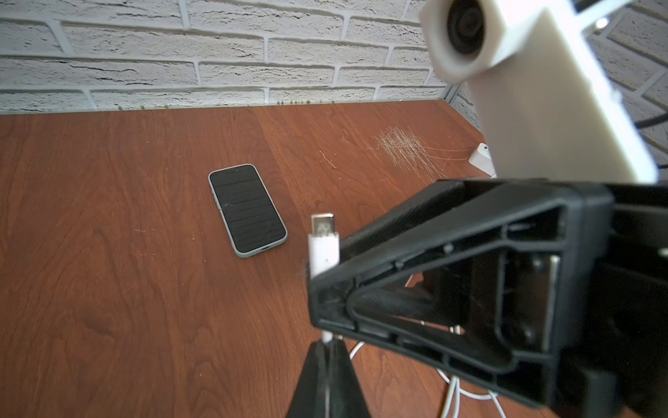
Q: Before I do anything, I need to know how wide the phone is.
Options: 14 cm | 28 cm | 7 cm
A: 7 cm
